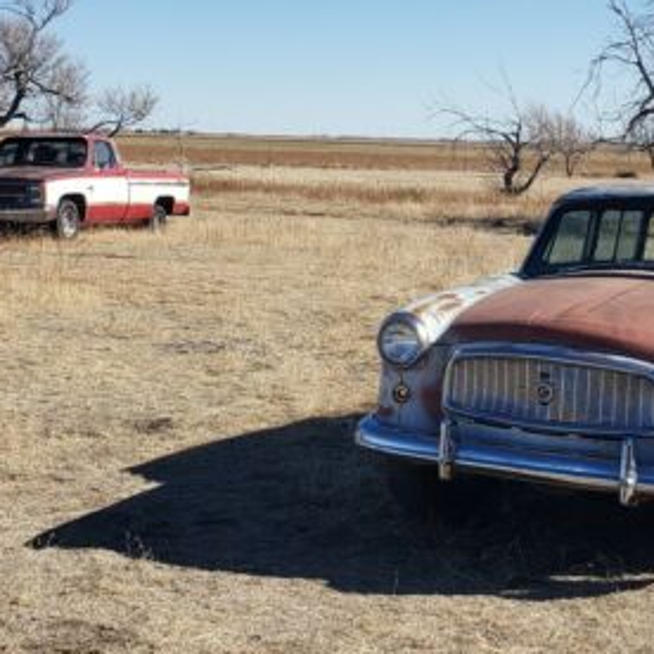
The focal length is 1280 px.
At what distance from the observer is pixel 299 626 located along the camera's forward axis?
5.06 meters

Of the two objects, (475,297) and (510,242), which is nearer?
(475,297)

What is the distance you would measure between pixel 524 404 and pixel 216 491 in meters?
2.14

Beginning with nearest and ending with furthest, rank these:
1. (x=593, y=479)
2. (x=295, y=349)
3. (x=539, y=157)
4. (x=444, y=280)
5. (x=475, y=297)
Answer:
(x=593, y=479), (x=475, y=297), (x=295, y=349), (x=444, y=280), (x=539, y=157)

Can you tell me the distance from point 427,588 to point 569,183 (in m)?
49.9

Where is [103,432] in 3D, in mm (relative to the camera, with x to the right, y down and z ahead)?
(-1408, 657, 8347)

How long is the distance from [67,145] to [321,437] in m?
14.3

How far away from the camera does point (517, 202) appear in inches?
1525

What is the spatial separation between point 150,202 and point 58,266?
5807mm

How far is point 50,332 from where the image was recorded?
12121 millimetres

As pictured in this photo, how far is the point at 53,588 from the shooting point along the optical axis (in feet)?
17.9

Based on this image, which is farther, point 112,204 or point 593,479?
point 112,204

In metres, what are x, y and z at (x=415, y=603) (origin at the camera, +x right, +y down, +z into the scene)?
(0.37, 1.12, 5.31)

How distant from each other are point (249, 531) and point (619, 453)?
193cm

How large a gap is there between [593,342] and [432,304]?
1.01 m

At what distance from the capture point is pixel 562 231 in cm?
697

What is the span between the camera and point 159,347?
11.6 m

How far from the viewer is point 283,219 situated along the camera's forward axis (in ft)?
94.5

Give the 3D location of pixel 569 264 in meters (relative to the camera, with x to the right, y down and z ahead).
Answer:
(1.31, -0.34, 6.82)

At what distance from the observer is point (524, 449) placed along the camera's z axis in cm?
555

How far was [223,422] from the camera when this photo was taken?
28.7 feet

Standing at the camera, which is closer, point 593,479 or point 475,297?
point 593,479

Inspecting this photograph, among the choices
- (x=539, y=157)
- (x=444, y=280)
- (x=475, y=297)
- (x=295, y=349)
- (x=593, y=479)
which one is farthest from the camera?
(x=539, y=157)
